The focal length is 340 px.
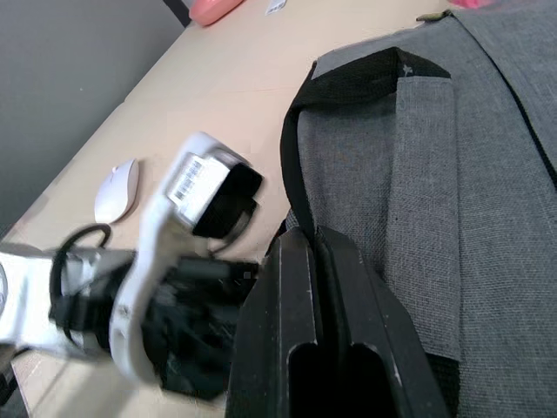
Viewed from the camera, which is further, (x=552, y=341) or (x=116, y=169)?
(x=116, y=169)

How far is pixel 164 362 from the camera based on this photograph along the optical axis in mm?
140

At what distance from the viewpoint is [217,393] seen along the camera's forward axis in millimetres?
138

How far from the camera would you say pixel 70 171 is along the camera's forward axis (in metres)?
0.60

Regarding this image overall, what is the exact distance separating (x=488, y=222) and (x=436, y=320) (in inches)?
1.42

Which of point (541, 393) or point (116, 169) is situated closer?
point (541, 393)

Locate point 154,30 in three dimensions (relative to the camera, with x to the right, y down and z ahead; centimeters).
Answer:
(-29.4, -42.4, 80.4)

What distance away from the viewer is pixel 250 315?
0.06 m

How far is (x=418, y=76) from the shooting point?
5.08 inches

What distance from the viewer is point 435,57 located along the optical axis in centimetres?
15.5

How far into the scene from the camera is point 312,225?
0.335ft

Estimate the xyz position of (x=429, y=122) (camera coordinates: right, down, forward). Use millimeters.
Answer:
(53, -30, 118)

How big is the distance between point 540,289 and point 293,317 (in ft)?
0.22

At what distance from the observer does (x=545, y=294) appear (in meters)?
0.08

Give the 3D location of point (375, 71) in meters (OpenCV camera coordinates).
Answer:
(0.038, -0.053, 0.133)

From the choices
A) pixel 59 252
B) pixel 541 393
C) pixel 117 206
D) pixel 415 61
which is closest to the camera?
pixel 541 393

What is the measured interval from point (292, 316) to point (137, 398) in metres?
0.22

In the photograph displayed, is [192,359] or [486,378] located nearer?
[486,378]

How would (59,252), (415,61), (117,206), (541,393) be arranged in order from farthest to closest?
(117,206) → (59,252) → (415,61) → (541,393)

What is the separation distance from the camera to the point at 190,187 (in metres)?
0.14

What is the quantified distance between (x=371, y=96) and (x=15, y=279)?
205mm

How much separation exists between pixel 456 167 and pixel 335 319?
0.07 metres

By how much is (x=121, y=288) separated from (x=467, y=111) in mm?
164
